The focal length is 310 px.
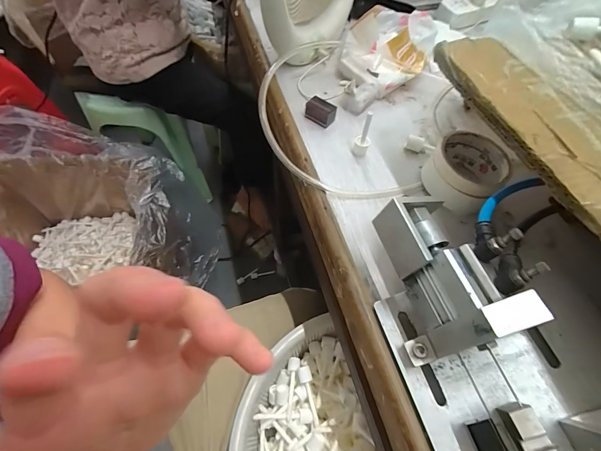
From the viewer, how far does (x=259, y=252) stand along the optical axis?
3.548 feet

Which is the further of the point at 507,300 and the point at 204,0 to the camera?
the point at 204,0

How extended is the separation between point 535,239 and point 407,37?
1.073 ft

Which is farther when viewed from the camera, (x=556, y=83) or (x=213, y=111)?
(x=213, y=111)

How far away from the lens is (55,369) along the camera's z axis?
10.9cm

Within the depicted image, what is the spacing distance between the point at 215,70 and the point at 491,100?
79.6 centimetres

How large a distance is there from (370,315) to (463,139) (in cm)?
24.6

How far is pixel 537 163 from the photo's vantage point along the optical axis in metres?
0.229

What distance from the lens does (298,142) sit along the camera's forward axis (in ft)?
1.357

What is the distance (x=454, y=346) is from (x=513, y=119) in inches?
7.11

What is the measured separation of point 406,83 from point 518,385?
429mm

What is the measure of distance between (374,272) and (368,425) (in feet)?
0.695

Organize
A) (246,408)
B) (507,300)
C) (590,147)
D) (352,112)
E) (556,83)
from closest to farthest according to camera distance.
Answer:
(507,300)
(590,147)
(556,83)
(246,408)
(352,112)

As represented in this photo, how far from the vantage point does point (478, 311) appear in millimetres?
213

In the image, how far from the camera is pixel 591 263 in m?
0.350

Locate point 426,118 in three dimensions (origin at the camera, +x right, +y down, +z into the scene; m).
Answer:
(0.184, -0.156, 0.457)

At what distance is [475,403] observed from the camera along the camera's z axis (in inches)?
9.66

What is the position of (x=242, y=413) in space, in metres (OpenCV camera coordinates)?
(-0.074, 0.242, 0.404)

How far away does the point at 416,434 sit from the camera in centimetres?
25.1

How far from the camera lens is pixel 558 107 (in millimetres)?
259

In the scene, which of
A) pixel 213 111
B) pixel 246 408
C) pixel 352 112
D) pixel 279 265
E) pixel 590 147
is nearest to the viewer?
pixel 590 147

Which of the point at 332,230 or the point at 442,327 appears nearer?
the point at 442,327

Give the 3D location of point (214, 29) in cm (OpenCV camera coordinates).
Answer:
(-23.5, -53.2, 85.2)
